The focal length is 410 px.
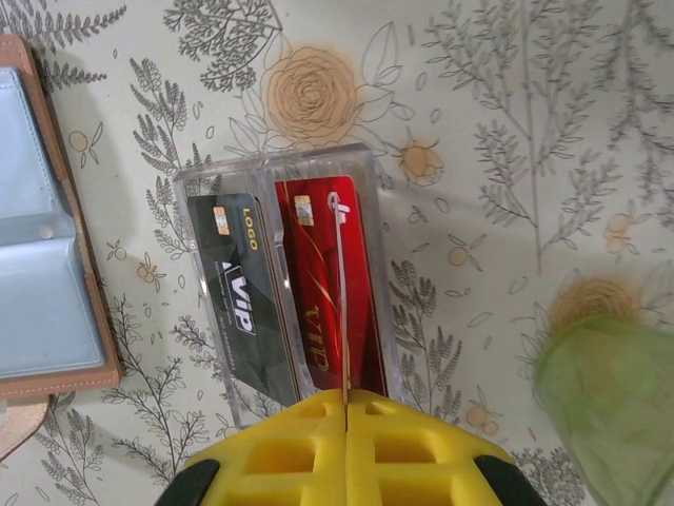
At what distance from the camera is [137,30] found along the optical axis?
16.8cm

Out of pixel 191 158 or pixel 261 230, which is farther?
pixel 191 158

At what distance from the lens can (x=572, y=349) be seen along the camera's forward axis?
0.187 meters

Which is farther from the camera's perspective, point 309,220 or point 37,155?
point 37,155

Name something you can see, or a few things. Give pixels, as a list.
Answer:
- clear tray [274,163]

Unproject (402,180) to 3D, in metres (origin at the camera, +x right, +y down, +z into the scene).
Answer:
(0.028, -0.032, 0.186)

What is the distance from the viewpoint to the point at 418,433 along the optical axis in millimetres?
70

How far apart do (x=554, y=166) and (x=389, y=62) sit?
0.088 meters

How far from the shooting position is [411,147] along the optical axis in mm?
182

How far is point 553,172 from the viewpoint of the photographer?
0.187 m

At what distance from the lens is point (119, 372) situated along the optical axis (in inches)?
7.95

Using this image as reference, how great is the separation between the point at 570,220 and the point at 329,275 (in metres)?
0.124

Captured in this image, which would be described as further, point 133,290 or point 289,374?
point 133,290

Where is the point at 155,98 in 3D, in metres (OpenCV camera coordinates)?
(-0.079, -0.066, 0.175)

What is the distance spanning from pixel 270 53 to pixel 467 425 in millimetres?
206

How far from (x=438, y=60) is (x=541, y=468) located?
220 mm

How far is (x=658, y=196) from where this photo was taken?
0.625 ft

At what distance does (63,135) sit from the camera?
0.584 feet
